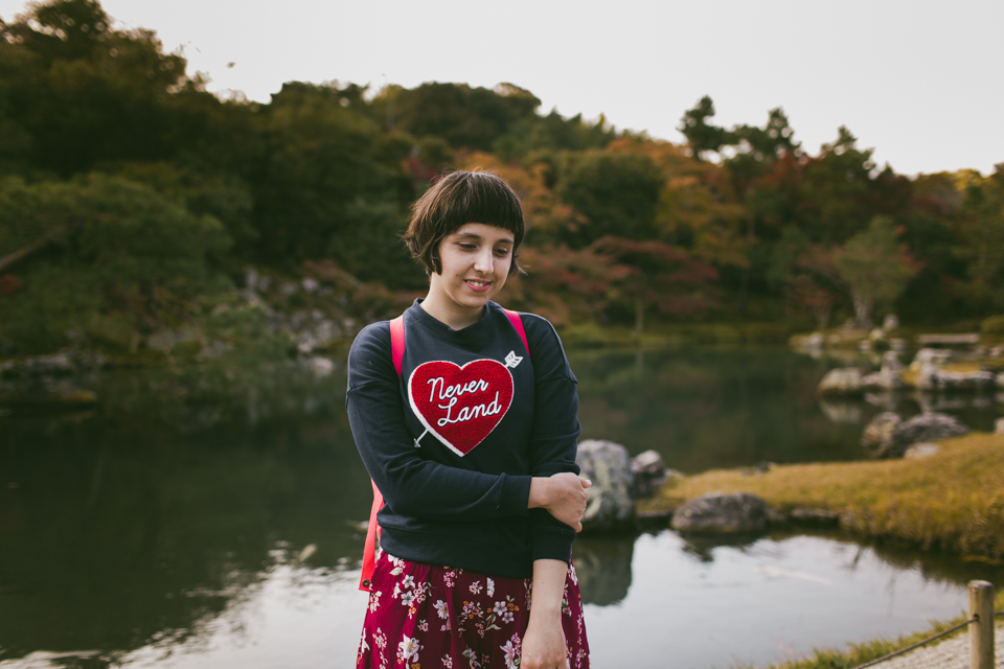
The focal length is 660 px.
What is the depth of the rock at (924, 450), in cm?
591.8
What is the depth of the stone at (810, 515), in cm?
463.3
